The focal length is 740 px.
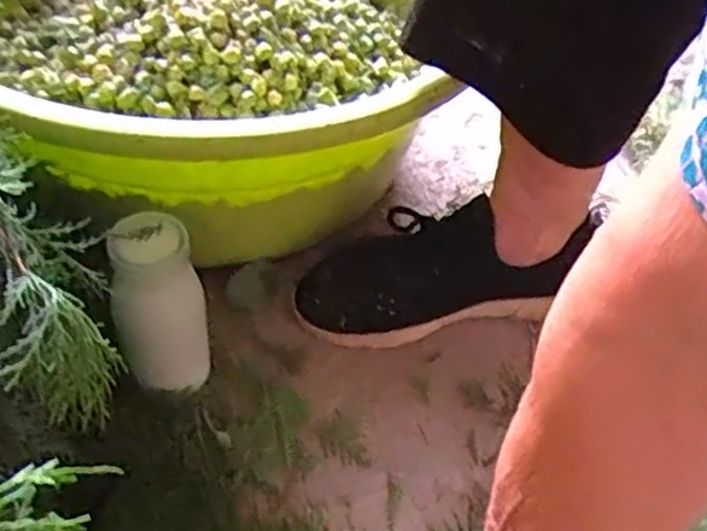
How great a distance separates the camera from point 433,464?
0.507 meters

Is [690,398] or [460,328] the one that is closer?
[690,398]

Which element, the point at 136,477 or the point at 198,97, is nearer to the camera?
the point at 136,477

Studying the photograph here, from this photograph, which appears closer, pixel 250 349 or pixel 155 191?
pixel 155 191

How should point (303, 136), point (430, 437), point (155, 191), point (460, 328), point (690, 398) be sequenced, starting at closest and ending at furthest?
point (690, 398) < point (303, 136) < point (155, 191) < point (430, 437) < point (460, 328)

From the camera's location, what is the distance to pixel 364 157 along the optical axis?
0.507 metres

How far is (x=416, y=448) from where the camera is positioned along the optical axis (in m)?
0.512

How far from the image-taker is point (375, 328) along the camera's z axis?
54.5 centimetres

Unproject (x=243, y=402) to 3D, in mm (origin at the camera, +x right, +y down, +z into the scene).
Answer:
(-76, 94, 510)

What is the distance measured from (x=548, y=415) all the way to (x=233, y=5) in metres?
0.410

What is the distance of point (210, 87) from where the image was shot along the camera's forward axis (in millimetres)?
515

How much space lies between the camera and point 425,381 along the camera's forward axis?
55.5cm

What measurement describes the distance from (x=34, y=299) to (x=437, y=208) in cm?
42.7

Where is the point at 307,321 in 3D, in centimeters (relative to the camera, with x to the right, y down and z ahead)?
(-3.5, 4.2, 55.5)

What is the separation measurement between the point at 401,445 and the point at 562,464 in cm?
25.8

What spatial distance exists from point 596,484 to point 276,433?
27.8 cm

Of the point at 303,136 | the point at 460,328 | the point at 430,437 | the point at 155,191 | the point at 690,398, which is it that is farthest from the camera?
the point at 460,328

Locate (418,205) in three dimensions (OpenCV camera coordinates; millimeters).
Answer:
(58, -53, 666)

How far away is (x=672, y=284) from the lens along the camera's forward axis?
221 mm

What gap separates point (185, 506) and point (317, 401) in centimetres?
11.5

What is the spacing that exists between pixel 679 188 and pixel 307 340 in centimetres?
37.0

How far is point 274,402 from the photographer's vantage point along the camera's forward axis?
0.514 meters

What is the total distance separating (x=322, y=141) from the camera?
42.1 cm
